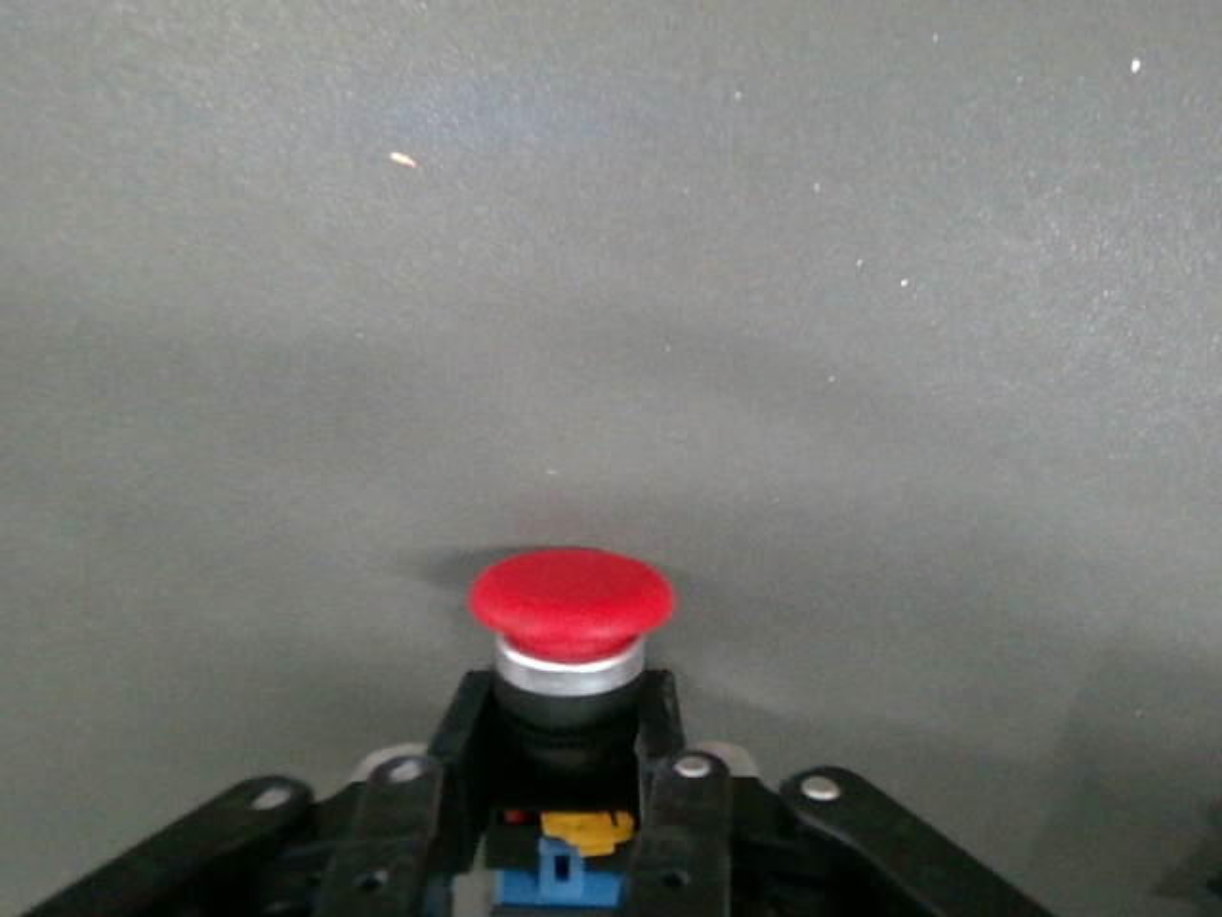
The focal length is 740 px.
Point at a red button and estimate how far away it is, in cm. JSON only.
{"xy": [562, 602], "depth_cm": 13.7}
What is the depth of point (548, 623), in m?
0.134
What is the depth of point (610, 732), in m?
0.140
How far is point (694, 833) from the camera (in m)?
0.095
